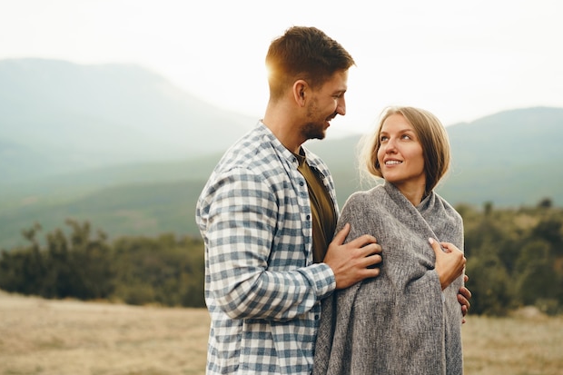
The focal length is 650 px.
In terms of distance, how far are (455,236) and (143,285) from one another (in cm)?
3223

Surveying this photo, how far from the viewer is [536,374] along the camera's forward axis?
10897 millimetres

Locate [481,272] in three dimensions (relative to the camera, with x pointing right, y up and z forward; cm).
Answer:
(712, -304, 2329)

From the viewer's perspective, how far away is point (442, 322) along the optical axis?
2.56 m

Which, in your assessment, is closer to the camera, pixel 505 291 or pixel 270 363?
pixel 270 363

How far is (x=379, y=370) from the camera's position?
2.58m

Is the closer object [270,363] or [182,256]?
[270,363]

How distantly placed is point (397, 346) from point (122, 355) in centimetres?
1184

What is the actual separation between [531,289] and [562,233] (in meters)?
8.86

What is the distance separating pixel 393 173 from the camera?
2.85 metres

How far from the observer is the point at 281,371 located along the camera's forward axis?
2.49 m

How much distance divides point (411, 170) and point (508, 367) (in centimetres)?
963

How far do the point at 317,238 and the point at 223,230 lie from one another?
50 centimetres

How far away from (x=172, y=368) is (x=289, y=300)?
1022 centimetres

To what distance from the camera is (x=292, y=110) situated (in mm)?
2766

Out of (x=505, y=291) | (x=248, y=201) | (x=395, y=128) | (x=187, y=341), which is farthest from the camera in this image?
(x=505, y=291)

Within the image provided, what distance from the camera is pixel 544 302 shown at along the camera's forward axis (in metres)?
22.9

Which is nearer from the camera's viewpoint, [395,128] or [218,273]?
[218,273]

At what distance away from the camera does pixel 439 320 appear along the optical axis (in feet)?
8.38

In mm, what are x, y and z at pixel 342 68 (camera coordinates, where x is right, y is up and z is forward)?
(259, 503, 2768)

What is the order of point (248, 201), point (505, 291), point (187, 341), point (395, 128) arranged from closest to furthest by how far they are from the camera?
1. point (248, 201)
2. point (395, 128)
3. point (187, 341)
4. point (505, 291)

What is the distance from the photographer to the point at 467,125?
16.2 feet

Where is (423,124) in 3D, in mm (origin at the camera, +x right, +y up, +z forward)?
(620, 273, 2856)
